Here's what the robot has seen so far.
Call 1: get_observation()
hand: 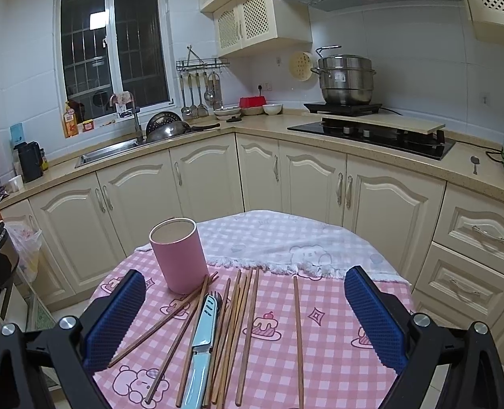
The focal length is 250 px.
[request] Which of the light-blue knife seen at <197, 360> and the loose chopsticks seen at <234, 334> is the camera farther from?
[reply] The loose chopsticks
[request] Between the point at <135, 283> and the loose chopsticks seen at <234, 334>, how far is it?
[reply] 26.0 cm
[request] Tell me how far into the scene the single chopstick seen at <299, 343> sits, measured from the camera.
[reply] 28.9 cm
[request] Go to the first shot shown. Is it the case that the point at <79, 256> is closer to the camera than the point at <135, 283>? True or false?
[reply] False
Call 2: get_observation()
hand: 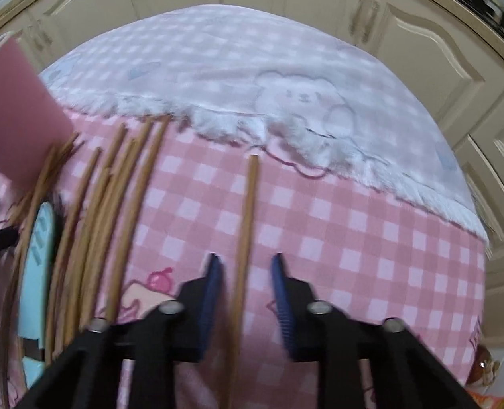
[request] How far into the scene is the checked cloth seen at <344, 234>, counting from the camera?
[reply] 13.4 cm
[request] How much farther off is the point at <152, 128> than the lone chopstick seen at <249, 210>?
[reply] 2.3 cm
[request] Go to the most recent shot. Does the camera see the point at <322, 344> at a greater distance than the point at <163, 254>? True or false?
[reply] False
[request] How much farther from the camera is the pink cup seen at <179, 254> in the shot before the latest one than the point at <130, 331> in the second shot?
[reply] 28.9 cm
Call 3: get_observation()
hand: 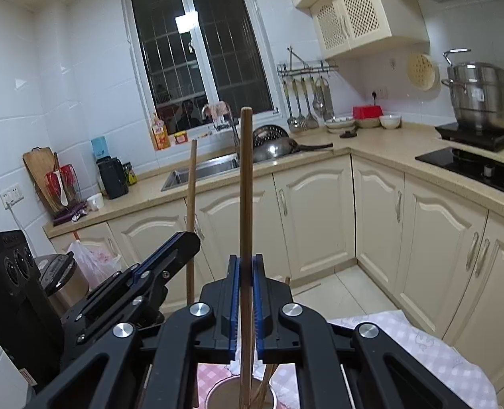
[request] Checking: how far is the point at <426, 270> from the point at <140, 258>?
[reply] 133.2 cm
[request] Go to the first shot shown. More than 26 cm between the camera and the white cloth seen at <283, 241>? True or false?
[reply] True
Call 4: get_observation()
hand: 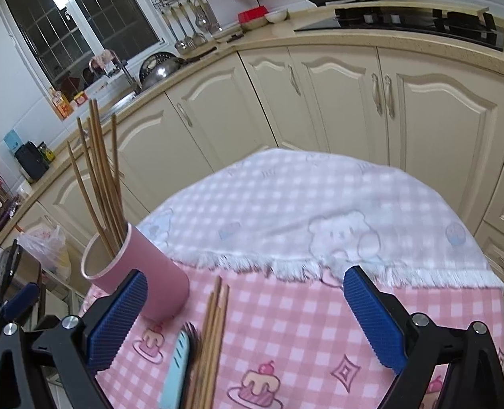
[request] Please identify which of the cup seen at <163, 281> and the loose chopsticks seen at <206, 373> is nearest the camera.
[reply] The loose chopsticks
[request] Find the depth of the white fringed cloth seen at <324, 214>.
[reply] 28.0 cm
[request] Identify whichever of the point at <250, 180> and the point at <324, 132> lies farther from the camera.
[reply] The point at <324, 132>
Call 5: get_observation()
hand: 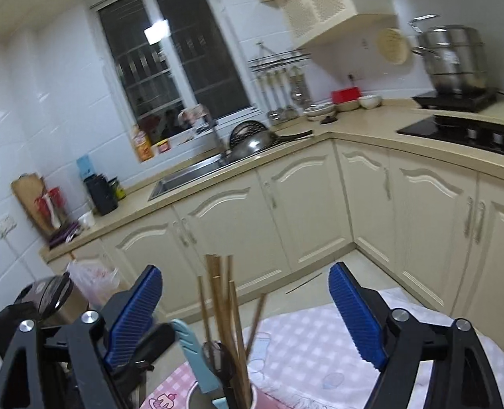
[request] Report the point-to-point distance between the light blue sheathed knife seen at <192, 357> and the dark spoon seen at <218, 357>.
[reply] 3.7 cm
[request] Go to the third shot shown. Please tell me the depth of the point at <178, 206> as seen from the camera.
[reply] 111.4 cm
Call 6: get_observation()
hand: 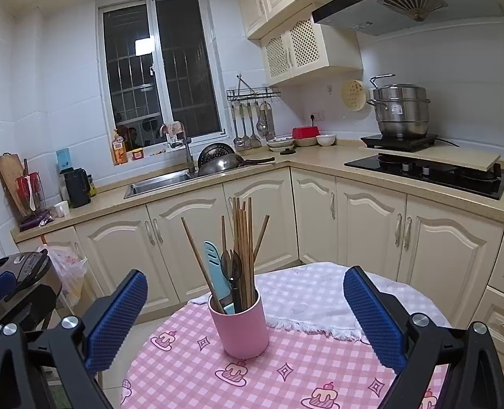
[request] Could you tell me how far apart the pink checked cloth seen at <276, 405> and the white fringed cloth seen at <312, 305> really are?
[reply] 21.8 cm
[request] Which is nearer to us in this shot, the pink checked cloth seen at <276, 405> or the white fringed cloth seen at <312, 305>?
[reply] The pink checked cloth
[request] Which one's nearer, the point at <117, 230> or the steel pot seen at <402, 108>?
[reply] The steel pot seen at <402, 108>
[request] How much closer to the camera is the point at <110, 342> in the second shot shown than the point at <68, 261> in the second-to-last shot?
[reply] 98.0 cm
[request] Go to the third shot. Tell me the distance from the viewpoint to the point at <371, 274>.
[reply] 130.1 cm
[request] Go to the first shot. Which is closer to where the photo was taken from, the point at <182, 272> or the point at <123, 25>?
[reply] The point at <182, 272>
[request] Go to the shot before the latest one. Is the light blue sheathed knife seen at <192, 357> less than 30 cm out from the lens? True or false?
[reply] True
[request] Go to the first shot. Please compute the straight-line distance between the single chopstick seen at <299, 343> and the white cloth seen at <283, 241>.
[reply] 24.1 cm
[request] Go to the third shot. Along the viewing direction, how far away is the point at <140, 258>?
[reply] 116.5 cm
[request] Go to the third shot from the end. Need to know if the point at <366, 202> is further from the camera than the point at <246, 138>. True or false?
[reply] False
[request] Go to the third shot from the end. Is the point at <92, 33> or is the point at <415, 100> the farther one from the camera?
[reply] The point at <92, 33>
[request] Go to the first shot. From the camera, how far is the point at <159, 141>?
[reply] 127.6 cm
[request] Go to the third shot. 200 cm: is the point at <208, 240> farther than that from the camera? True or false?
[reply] False
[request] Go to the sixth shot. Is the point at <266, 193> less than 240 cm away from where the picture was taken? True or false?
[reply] True
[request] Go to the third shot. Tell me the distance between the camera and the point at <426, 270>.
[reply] 78.3 cm
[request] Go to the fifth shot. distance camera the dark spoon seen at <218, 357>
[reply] 20.4 cm
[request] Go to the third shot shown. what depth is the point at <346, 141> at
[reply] 127.7 cm
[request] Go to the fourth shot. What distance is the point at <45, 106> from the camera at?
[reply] 109.2 cm
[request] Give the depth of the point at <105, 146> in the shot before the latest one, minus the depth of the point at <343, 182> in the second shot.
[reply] 126.4 cm
